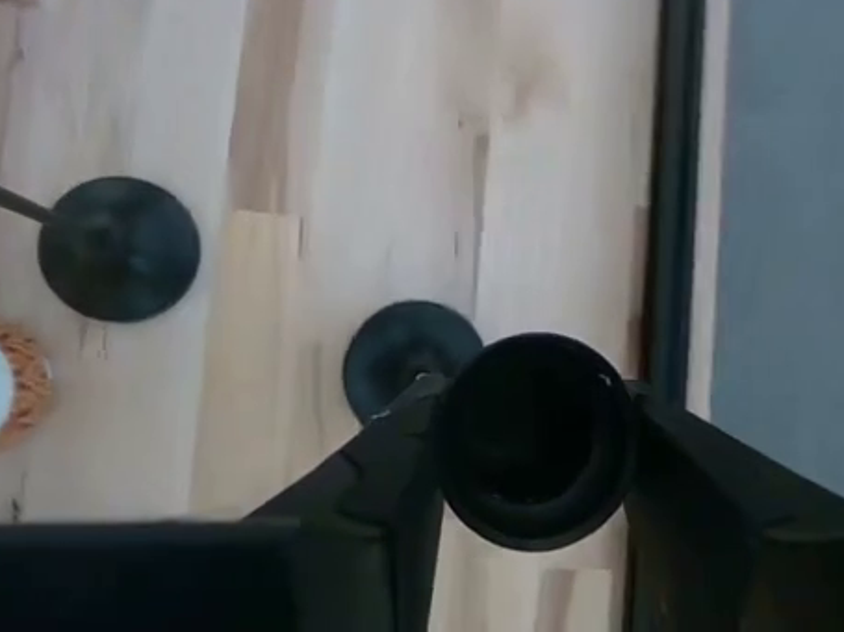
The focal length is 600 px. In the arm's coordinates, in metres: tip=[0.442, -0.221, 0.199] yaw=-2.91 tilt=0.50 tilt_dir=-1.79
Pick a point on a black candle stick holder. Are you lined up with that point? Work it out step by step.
Black candle stick holder: at (121, 241)
Where the gripper would land: (532, 403)
Offset right in the picture ~ -0.128 m
Offset up in the picture ~ 0.059 m
Picture right, in the arm's axes = (cos(yaw), sin(yaw)) = (cos(-2.91), sin(-2.91)) = (-0.973, -0.230)
Picture up, in the arm's axes = (-sin(yaw), cos(yaw)) = (0.230, -0.973)
Move = offset right * picture right + offset up * picture up = -0.128 * (-0.973, -0.230) + 0.059 * (0.230, -0.973) = (0.138, -0.028) m
Target = tip + move = (0.442, -0.221) + (0.138, -0.028) = (0.580, -0.249) m
Distance to move = sqrt(0.138**2 + (-0.028)**2) = 0.141 m
Lined up (within 0.02 m)? 0.141 >= 0.02, so no
